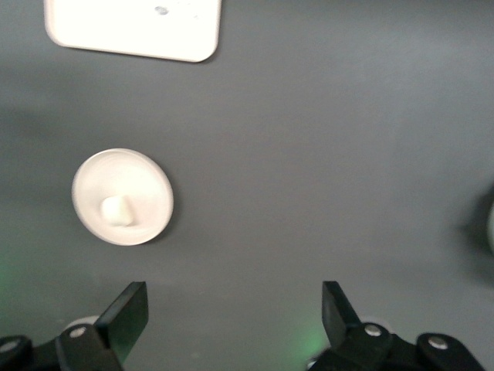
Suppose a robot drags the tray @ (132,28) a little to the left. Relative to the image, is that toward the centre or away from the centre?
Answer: away from the centre
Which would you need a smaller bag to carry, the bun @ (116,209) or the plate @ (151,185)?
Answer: the bun
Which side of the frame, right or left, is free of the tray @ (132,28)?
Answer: right
